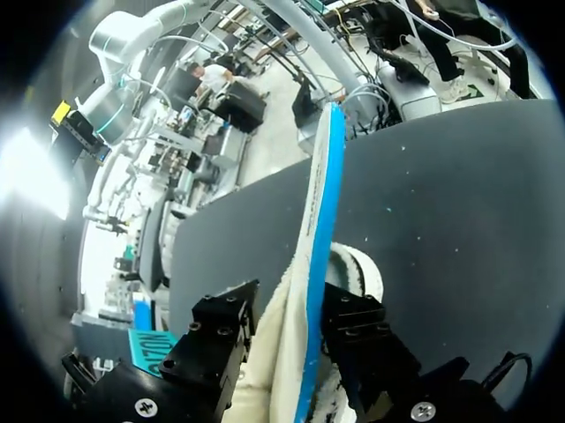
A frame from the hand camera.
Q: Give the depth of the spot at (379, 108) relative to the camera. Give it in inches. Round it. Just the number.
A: 30
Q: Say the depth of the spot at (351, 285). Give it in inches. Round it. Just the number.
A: 4
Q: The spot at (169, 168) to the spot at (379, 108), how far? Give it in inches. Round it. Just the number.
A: 147
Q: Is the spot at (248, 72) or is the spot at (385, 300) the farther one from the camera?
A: spot at (248, 72)
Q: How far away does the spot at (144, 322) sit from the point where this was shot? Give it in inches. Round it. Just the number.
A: 35
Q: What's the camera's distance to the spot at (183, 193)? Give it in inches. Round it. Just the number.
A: 111
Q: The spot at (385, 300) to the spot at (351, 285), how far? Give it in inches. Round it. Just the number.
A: 2
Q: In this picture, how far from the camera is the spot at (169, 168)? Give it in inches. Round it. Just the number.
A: 124
